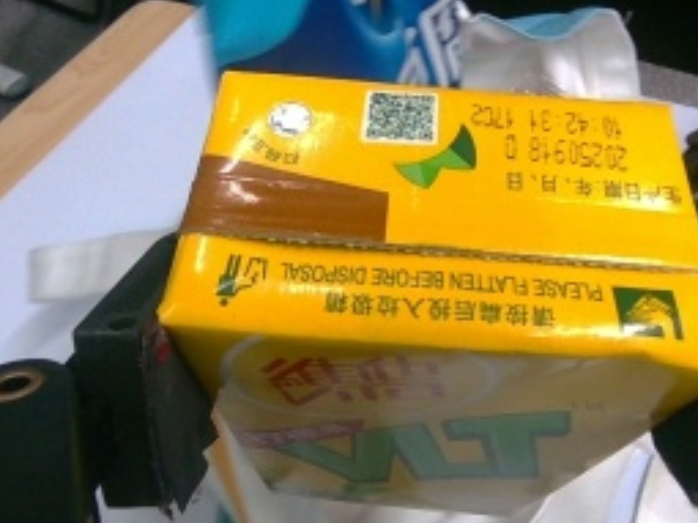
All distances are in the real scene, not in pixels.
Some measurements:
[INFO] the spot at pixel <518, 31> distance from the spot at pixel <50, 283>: 255 mm
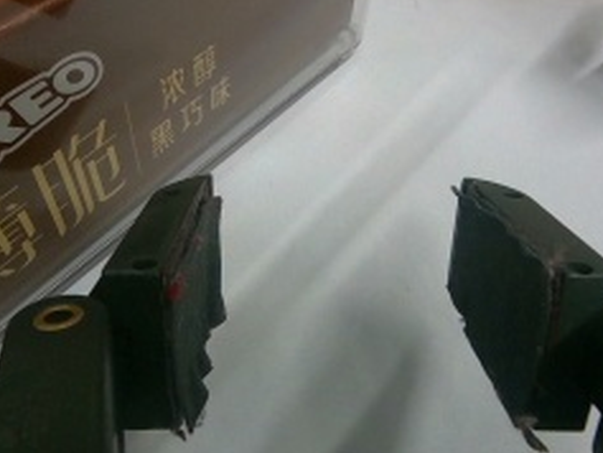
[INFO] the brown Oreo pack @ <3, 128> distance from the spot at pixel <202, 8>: 43 mm
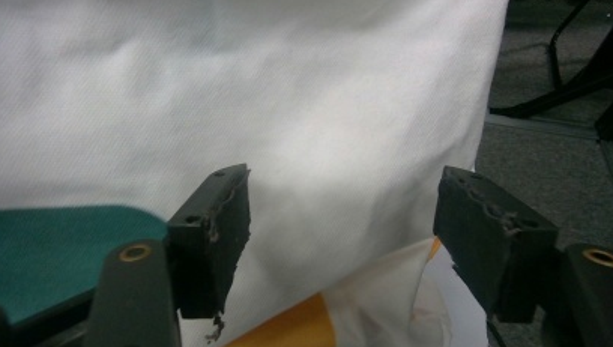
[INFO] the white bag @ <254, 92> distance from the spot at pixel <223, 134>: 28 mm
